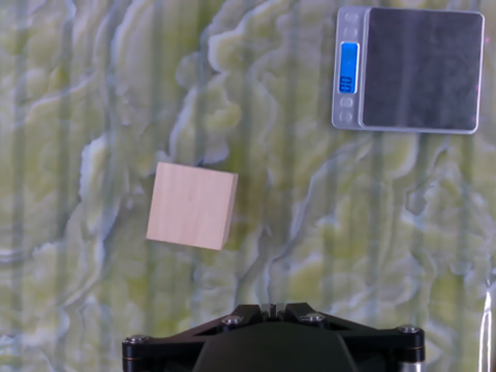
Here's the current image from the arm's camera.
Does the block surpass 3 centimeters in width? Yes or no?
Yes.
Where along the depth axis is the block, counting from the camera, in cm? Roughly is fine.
Close to 36 centimeters.
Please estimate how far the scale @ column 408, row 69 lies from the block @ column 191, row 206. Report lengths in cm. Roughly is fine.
~22 centimeters
